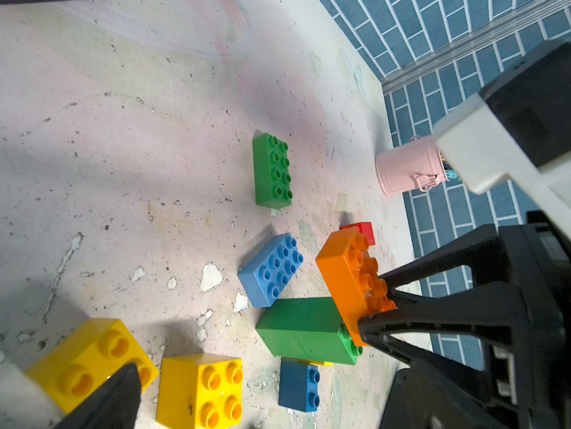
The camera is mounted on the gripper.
- tcp to the yellow brick at [101, 345] along the approach axis, how far
- About 1.4 centimeters along the axis.
- Check whether the end effector's approach axis comes within 4 centimeters of the yellow brick at [101, 345]. True or false?
- false
- what depth is the tall dark green lego brick at [270, 149] at
- 26.4 centimeters or so.
